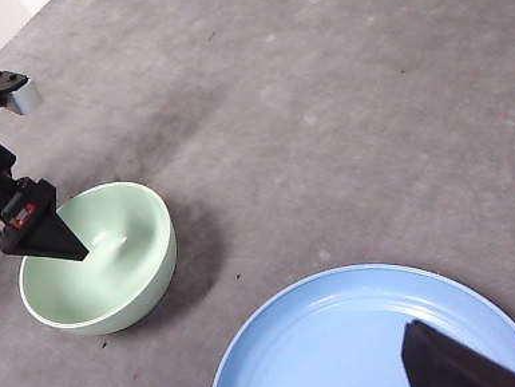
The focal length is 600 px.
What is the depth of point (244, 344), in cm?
41.1
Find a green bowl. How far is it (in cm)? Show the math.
Position in the image: (96, 295)
Edges: (58, 327), (152, 192)
Size in pixels = √((152 - 58)² + (327 - 192)²) = 165 px
Real size ≈ 13.4 cm
Distance from the camera = focal length × real size / size in pixels = 600 × 13.4 / 165 = 48.7 cm
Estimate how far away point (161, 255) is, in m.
0.50
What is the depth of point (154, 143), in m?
0.62
